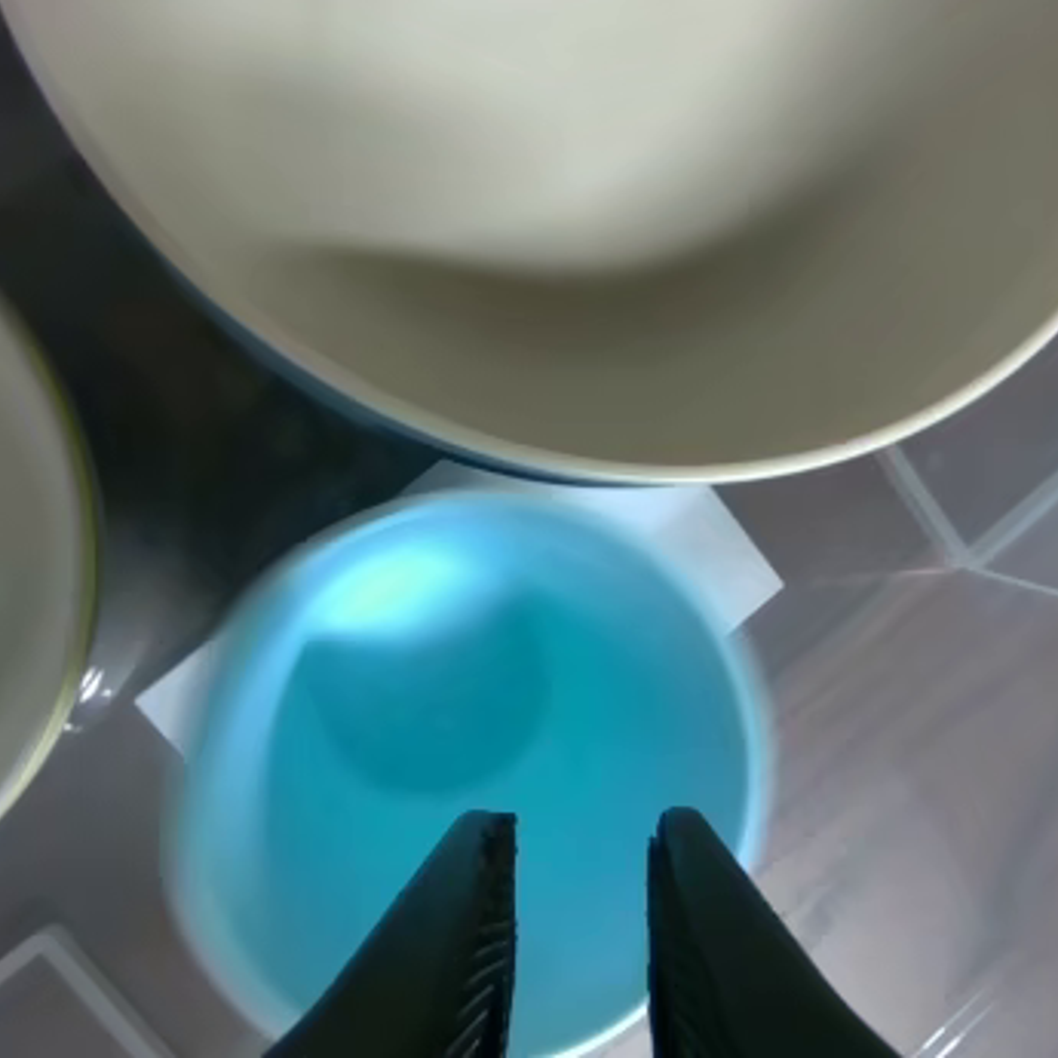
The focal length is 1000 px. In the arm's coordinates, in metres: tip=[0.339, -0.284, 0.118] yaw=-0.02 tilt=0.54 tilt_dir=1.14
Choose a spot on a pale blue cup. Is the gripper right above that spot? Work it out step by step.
Pale blue cup: pixel (473, 660)
Spot straight below the gripper: (424, 691)
Offset right in the picture ≈ 0.010 m
Offset up in the picture ≈ 0.006 m
Picture right, in the arm's axes = (cos(yaw), sin(yaw)) = (cos(-0.02), sin(-0.02)) = (1.000, -0.020)
Picture up, in the arm's axes = (-sin(yaw), cos(yaw)) = (0.020, 1.000)
Move = offset right × picture right + offset up × picture up = 0.010 × (1.000, -0.020) + 0.006 × (0.020, 1.000) = (0.010, 0.006) m
New position = tip + move = (0.339, -0.284) + (0.010, 0.006) = (0.349, -0.278) m
Distance to move = √(0.010² + 0.006²) = 0.012 m
Lined up (within 0.02 m)? 0.012 < 0.02, so yes
